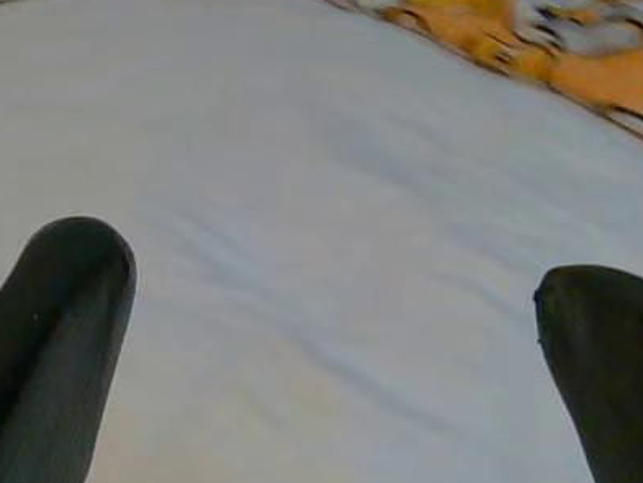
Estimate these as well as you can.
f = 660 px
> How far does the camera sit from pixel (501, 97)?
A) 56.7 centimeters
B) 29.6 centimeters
A
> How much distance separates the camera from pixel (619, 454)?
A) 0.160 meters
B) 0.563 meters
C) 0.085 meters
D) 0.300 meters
C
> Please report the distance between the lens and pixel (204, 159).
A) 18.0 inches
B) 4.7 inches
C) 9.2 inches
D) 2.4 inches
A
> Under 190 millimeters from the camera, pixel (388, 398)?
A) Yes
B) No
B
